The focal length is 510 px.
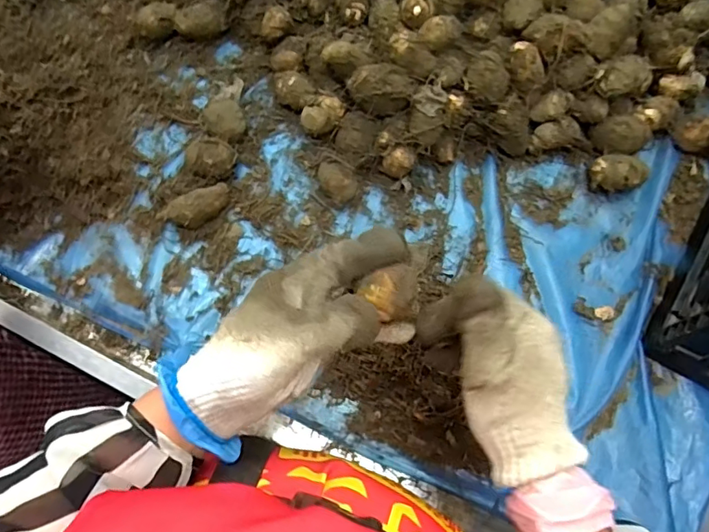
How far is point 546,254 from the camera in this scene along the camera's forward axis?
1.677 ft

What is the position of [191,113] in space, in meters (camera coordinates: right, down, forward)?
(-0.172, -0.161, 0.529)

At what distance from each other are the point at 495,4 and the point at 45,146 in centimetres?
46.3

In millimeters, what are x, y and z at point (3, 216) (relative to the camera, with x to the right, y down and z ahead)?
(-341, -48, 477)

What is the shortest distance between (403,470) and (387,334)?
0.562ft

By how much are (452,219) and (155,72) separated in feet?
1.16

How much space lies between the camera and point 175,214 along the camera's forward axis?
47.6cm

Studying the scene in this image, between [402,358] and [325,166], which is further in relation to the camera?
[325,166]

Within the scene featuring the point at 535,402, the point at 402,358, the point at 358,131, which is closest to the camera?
the point at 535,402

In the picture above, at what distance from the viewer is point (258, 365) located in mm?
292

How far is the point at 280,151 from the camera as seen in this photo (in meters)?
0.53

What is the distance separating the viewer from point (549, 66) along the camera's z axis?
1.604 feet

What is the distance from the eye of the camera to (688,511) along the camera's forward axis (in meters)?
0.45

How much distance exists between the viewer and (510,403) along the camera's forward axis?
29.6 cm

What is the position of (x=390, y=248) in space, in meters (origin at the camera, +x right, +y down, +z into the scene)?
(0.022, -0.011, 0.329)

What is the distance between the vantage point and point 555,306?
496 mm

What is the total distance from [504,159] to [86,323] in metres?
0.44

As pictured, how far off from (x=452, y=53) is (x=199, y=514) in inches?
17.53

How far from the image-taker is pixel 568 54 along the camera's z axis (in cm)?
48.8

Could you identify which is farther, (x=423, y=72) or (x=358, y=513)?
(x=423, y=72)

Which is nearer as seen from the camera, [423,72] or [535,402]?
[535,402]

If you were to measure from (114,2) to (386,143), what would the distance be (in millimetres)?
351

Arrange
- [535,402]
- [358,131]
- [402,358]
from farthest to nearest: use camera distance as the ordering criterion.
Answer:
[358,131] > [402,358] > [535,402]
